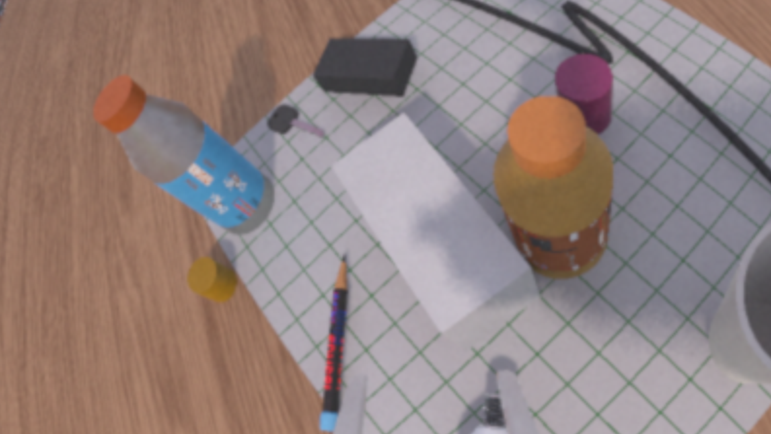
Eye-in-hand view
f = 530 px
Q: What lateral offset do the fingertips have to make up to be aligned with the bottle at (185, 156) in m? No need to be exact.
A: 0.14 m left
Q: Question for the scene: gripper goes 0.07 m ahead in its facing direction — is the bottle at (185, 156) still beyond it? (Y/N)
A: Y
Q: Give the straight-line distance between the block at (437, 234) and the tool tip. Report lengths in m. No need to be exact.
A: ~0.12 m
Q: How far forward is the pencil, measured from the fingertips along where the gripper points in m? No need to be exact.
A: ~0.13 m
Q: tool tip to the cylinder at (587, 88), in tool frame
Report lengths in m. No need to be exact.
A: 0.09 m right, then 0.06 m up, then 0.17 m forward
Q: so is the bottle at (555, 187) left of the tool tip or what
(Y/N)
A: N
